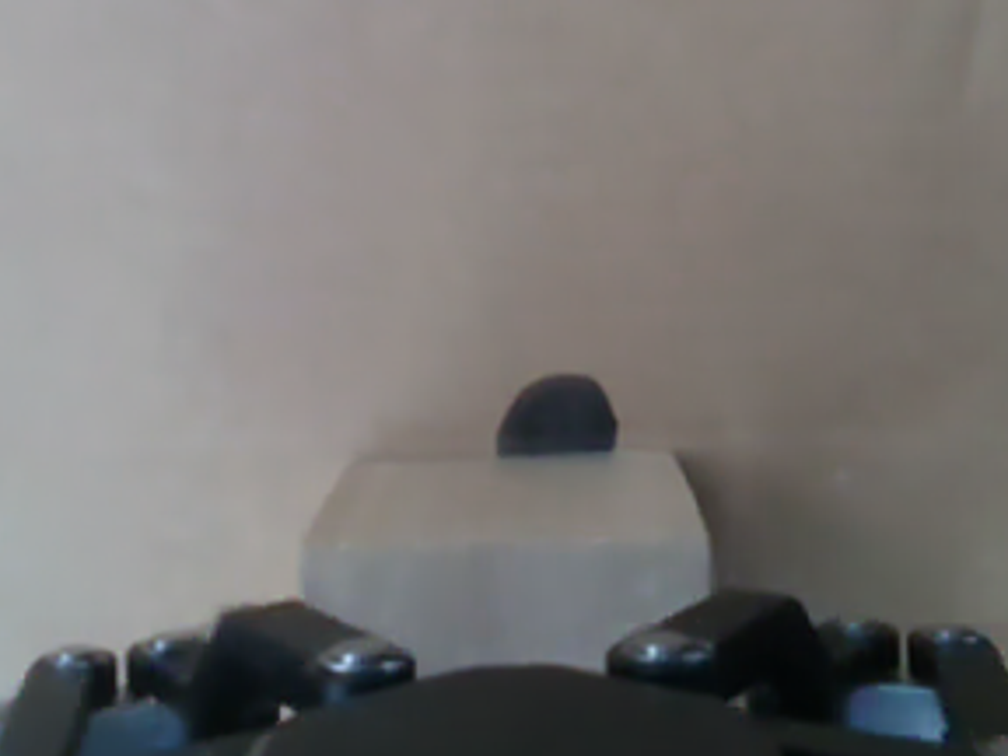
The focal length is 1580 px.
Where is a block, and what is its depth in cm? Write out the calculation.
Pixel: (495, 558)
Opposite edges: (302, 569), (708, 558)
Size in the image = √((708 − 302)² + (569 − 558)²) = 406 px
Real size ≈ 5.0 cm
Depth = focal length × real size / size in the image = 1580 × 5.0 / 406 = 19.5 cm
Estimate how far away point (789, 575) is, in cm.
29.0
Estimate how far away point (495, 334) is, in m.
0.289
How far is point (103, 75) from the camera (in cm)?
28.7
